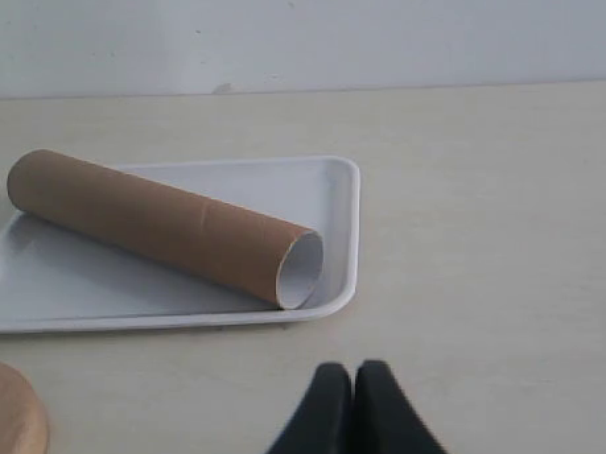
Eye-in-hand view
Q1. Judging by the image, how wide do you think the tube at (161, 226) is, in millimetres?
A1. ~51 mm

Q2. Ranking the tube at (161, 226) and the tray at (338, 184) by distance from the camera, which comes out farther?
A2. the tray

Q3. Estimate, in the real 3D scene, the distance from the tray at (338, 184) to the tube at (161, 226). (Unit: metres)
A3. ~0.154 m

